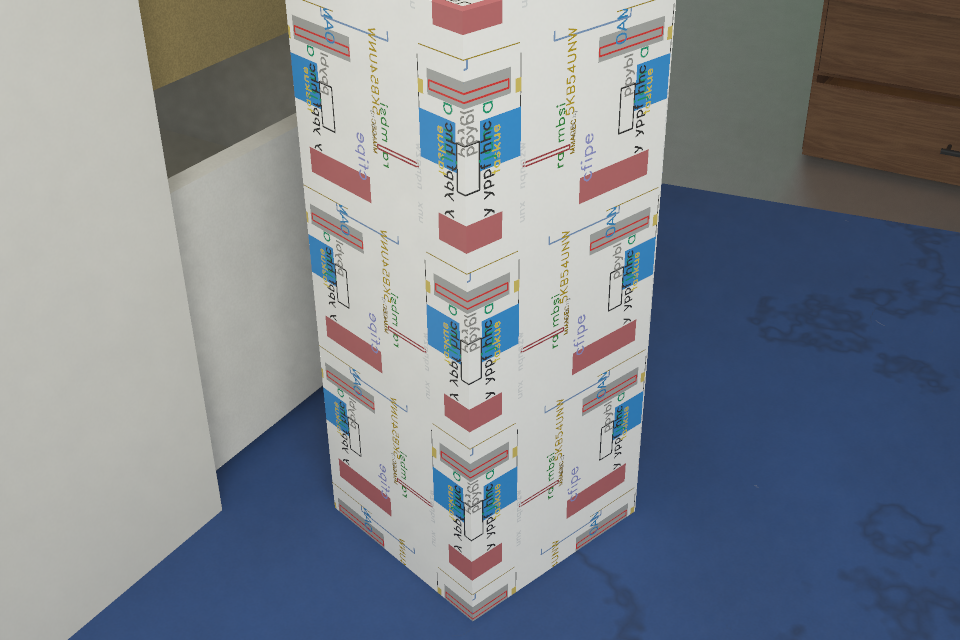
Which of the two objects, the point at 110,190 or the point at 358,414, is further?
the point at 358,414

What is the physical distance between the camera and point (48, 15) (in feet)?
0.92

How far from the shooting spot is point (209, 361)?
38.3cm

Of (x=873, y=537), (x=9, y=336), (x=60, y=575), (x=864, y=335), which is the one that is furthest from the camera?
(x=864, y=335)

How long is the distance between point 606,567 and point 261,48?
1.099 feet

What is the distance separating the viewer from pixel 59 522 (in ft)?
1.08

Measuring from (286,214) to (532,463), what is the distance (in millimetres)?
126

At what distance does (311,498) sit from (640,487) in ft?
0.37

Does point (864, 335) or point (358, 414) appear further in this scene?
point (864, 335)

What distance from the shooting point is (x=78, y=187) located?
30.2cm

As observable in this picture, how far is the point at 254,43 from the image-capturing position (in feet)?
1.18

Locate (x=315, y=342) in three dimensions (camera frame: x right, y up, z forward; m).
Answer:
(-0.061, -0.008, 0.432)

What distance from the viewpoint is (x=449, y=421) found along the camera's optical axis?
317 millimetres

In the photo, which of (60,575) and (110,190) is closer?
(110,190)

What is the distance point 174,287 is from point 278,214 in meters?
0.06

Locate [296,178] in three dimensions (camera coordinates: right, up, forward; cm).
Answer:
(-6.2, 4.8, 39.6)

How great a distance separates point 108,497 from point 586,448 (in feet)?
0.47

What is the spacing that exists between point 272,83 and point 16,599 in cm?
33.0

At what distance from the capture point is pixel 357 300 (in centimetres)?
33.1

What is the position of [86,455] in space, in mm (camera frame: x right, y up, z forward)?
(-111, -38, 331)

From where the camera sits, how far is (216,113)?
62.0 cm

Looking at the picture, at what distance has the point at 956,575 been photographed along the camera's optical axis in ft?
1.20

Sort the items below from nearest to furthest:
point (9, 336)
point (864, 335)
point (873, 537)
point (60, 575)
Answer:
point (9, 336) < point (60, 575) < point (873, 537) < point (864, 335)
